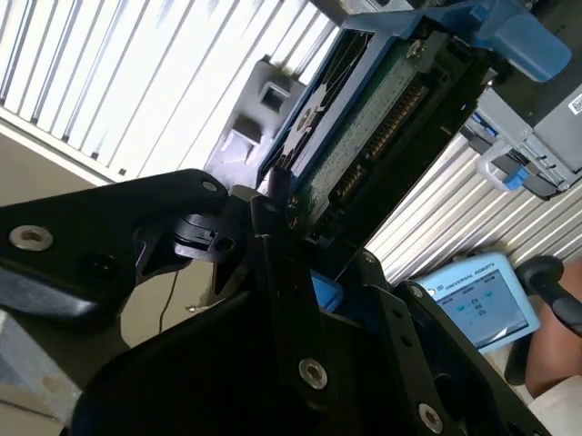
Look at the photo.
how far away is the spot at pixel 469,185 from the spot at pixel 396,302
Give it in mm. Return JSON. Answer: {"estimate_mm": 463}
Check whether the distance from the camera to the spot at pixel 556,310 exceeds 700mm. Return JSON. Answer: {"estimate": false}
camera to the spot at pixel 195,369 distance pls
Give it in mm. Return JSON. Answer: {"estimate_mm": 66}
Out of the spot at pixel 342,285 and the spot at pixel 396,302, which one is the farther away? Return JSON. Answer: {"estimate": "spot at pixel 342,285"}
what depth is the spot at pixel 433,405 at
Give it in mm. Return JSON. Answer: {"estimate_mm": 73}
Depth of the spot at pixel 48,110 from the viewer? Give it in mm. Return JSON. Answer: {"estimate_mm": 460}
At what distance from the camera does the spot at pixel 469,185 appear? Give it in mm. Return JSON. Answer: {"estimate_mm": 502}
